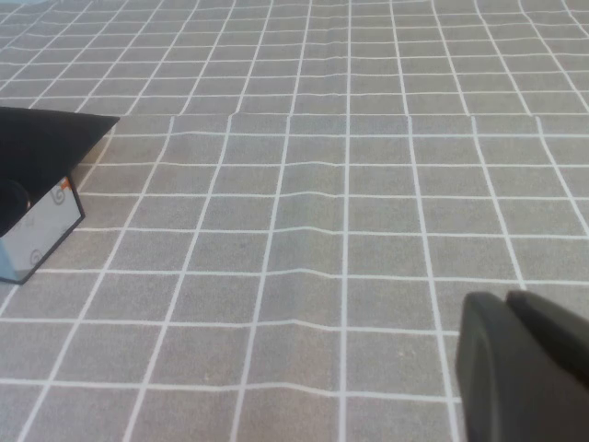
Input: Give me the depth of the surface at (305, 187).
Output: Depth: 39.4 centimeters.
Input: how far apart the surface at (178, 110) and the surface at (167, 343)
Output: That's roughly 26.9 centimeters.
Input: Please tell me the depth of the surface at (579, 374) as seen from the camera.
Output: I'd estimate 8.5 centimeters.
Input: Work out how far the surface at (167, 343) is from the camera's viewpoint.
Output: Maybe 28.8 centimeters.
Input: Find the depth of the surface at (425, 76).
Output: Maybe 52.9 centimeters.
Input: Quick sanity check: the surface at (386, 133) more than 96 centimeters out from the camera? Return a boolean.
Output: false
